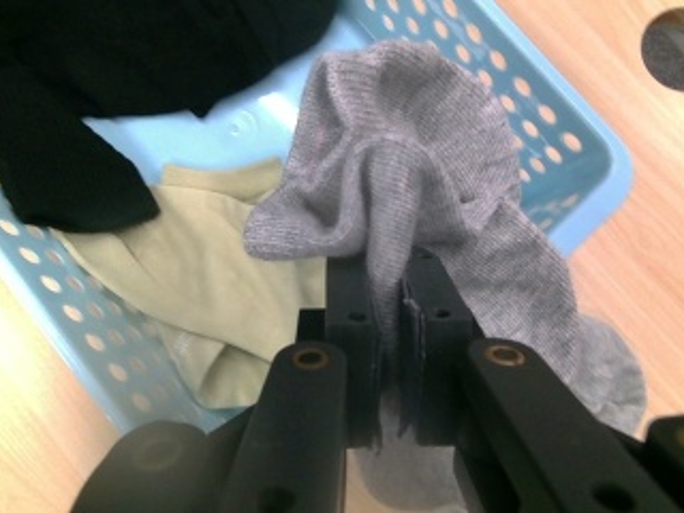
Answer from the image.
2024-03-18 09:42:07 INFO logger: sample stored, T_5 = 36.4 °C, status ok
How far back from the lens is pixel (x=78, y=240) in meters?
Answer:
0.223
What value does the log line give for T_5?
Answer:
36.4 °C
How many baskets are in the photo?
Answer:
There is one basket.
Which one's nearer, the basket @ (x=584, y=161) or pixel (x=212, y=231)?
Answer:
basket @ (x=584, y=161)
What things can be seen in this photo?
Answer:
A black gripper holding a grey knitted fabric item, a blue basket with black and yellow-green fabric items in it, and a light wooden surface.
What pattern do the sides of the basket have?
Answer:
Rows of small oval holes
